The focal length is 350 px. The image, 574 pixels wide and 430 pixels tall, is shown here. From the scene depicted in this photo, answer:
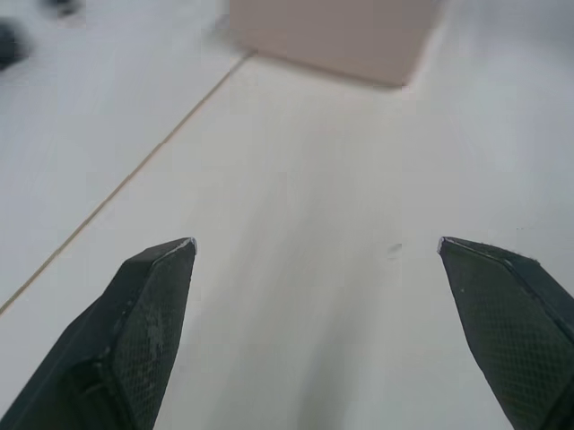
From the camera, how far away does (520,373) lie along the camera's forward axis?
66 millimetres

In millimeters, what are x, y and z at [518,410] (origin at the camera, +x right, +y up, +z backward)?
(45, -38, -67)

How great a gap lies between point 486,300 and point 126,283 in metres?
0.076

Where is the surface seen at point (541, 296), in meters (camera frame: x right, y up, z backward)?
(0.045, -0.015, -0.062)

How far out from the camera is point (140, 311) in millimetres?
63

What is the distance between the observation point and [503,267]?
0.230 feet

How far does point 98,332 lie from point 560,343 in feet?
0.251

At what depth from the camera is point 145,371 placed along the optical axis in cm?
6.4

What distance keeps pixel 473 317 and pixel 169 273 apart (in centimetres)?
7.2

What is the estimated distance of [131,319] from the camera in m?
0.060

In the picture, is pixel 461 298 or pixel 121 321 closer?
pixel 121 321

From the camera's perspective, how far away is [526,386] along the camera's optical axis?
65 mm

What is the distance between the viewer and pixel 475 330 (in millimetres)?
83

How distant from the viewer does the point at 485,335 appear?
0.079 meters

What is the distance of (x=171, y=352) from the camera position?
7.9 centimetres

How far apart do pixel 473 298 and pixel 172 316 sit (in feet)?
0.230

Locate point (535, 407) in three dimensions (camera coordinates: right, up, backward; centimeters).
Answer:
(4.5, -3.4, -6.2)

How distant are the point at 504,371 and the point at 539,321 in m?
0.017
